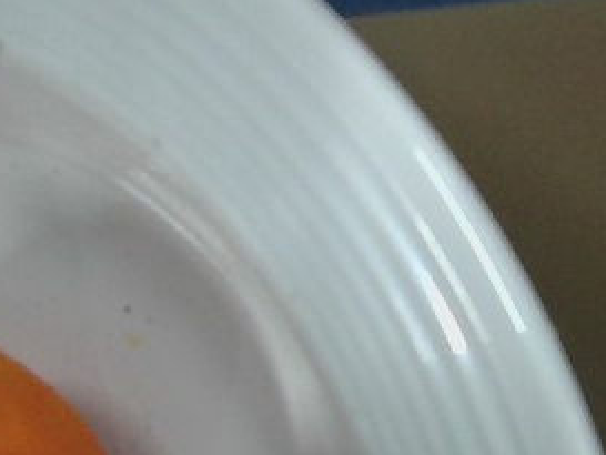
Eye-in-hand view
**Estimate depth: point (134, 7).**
12.1 centimeters

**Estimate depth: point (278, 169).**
11.6 centimeters

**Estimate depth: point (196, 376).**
15.4 centimeters

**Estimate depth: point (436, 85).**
13.7 centimeters

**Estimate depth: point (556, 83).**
12.9 centimeters

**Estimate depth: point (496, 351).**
10.4 centimeters

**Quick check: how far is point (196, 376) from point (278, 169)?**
4.9 centimeters

